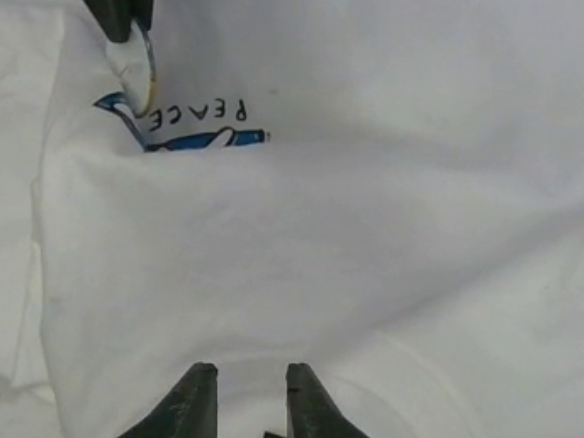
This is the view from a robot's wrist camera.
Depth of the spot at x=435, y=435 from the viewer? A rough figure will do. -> 30 centimeters
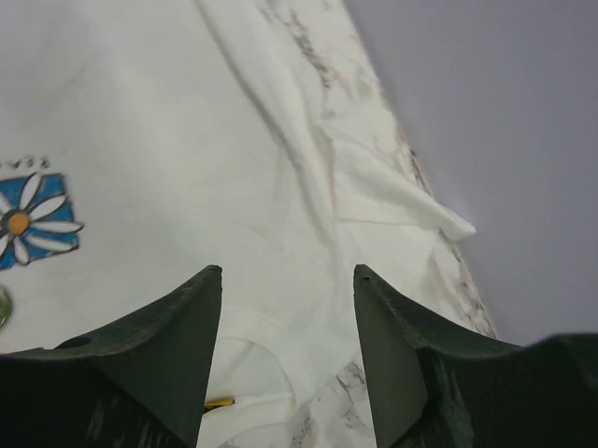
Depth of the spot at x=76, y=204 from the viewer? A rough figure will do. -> 31 centimeters
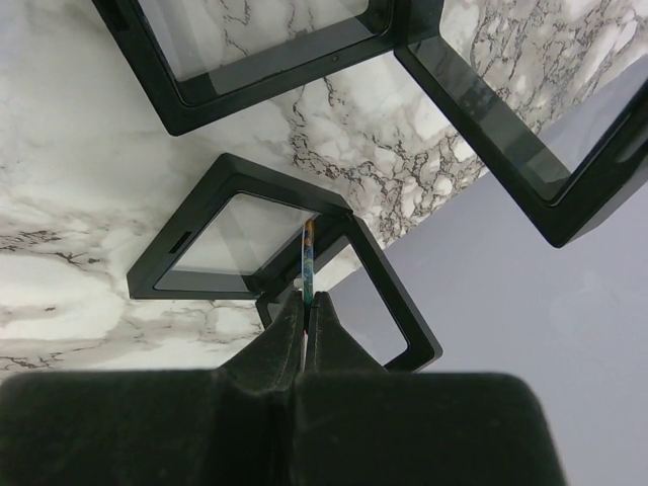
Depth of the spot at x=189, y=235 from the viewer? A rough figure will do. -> 14 centimeters
